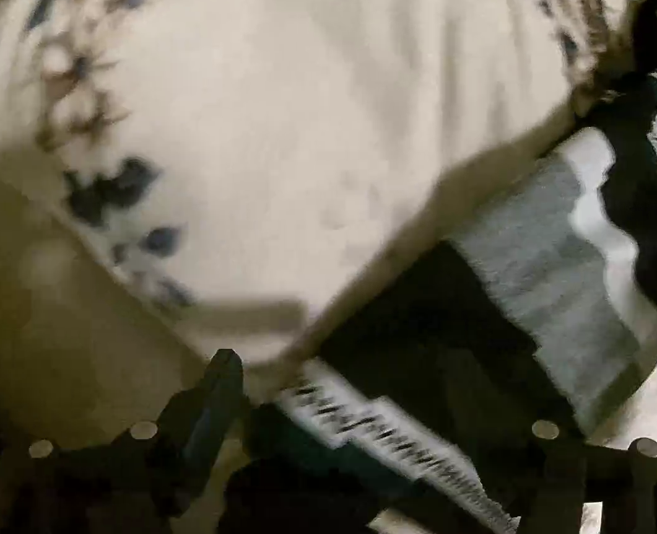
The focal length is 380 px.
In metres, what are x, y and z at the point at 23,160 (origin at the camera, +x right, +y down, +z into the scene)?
(-0.132, -0.044, 0.119)

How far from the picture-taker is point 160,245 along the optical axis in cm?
14.1

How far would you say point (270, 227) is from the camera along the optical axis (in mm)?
149

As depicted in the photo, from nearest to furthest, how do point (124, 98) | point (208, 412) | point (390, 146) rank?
point (208, 412) < point (124, 98) < point (390, 146)

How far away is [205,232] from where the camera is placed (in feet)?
0.471

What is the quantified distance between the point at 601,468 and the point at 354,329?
10.8cm

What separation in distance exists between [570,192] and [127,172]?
210 millimetres

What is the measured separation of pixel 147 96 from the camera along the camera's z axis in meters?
0.128

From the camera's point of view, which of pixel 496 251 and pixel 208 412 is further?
pixel 496 251

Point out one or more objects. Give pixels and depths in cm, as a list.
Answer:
- striped garment (536, 280): 16.9 cm
- floral bedspread (276, 50): 13.9 cm

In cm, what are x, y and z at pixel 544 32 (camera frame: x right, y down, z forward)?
(13.1, -14.2, 16.9)

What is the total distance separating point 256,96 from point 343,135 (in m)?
0.040

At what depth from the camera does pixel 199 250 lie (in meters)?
0.144

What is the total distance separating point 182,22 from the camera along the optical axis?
126mm

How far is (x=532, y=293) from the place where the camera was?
16.9cm

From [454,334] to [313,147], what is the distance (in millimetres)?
100

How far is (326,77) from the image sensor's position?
146 mm
